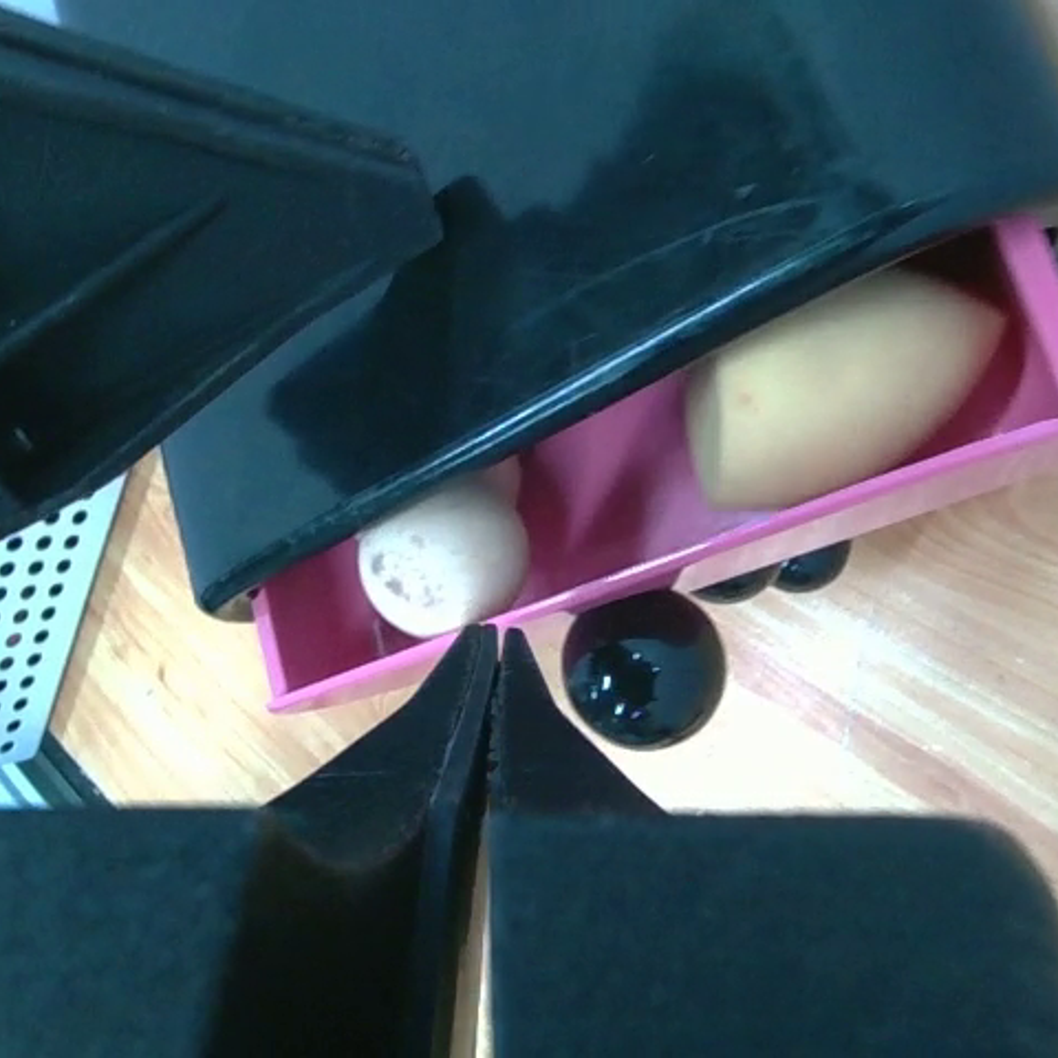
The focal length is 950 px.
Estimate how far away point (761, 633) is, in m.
0.321
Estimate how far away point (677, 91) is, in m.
0.137
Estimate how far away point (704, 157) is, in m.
0.134
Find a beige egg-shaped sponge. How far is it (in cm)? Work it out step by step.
Pixel: (829, 391)
Edge pixels: (694, 463), (998, 311)
Apparent size = sqrt((998 - 694)^2 + (463 - 311)^2) = 340 px
True size: about 5.1 cm
Depth = focal length * true size / apparent size = 950 * 5.1 / 340 = 14.2 cm
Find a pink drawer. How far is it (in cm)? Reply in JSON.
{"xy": [627, 534], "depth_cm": 18.5}
